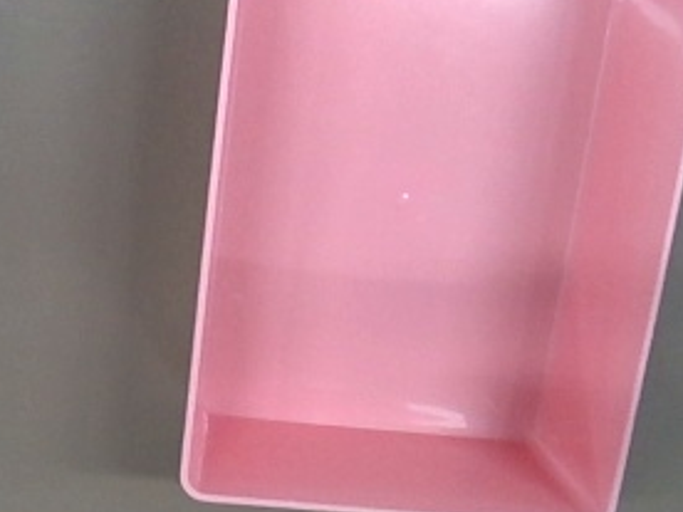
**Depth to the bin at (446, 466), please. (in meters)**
0.594 m or so.

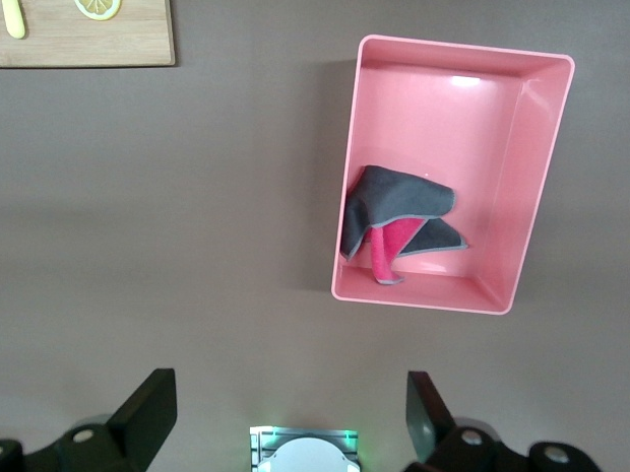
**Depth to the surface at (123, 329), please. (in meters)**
0.658 m or so.

